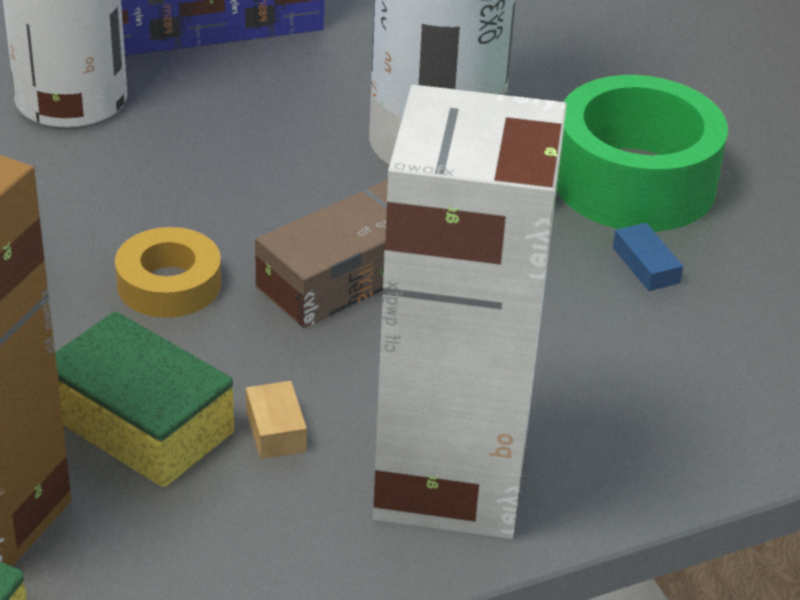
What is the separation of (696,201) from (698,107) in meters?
0.07

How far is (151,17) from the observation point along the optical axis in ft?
3.99

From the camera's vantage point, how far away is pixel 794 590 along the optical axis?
1826mm

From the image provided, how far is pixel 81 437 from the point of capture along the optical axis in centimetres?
93.8

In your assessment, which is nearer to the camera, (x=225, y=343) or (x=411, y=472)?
(x=411, y=472)

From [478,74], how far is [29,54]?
0.29m

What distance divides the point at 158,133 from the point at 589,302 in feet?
1.03

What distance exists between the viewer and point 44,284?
0.81 metres

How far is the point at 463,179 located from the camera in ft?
2.48

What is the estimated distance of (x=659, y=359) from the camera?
1.00 m

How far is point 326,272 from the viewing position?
1.00m

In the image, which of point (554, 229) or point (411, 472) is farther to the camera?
point (554, 229)

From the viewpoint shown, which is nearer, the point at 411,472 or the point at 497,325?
the point at 497,325

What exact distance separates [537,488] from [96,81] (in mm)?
418

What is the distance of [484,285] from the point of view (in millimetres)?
792

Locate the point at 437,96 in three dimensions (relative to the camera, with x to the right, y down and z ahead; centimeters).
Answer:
(1.7, -9.3, 80.5)

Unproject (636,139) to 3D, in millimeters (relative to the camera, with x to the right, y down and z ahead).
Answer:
(155, -105, 1161)
